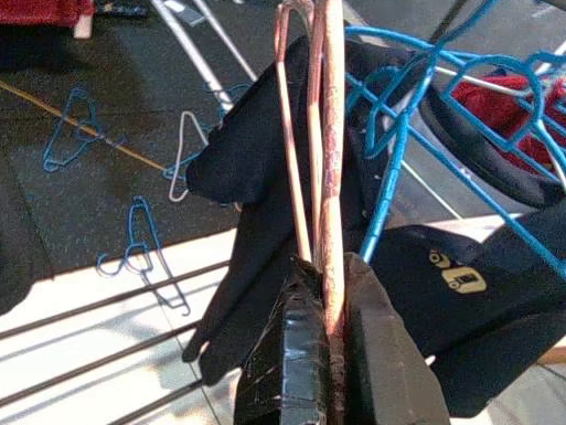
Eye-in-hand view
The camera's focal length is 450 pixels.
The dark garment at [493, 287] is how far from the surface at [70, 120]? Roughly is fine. 43 inches.
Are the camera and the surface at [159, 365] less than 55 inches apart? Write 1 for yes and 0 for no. 1
